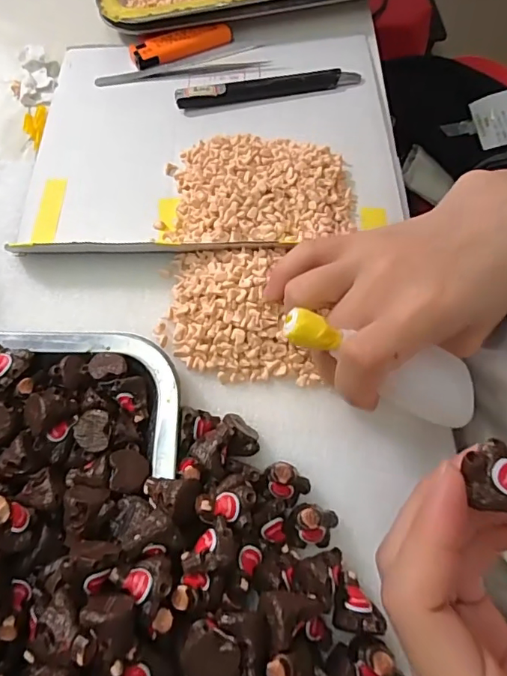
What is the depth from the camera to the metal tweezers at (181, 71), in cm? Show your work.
Edge pixels: (94, 81), (264, 61)
Actual size parallel to the image plane ≈ 13.3 cm
Size in pixels = √((264 - 94)² + (81 - 61)²) = 171 px
Focal length ≈ 480 px
Distance = focal length × actual size / size in pixels = 480 × 13.3 / 171 = 37.3 cm
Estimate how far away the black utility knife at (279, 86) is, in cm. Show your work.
Edge pixels: (175, 102), (359, 74)
Actual size parallel to the image plane ≈ 13.6 cm
Size in pixels = √((359 - 175)² + (102 - 74)²) = 186 px
Distance = focal length × actual size / size in pixels = 480 × 13.6 / 186 = 35.1 cm
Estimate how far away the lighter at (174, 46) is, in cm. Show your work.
Edge pixels: (130, 58), (232, 31)
Actual size parallel to the image plane ≈ 8.2 cm
Size in pixels = √((232 - 130)² + (58 - 31)²) = 106 px
Distance = focal length × actual size / size in pixels = 480 × 8.2 / 106 = 37.1 cm
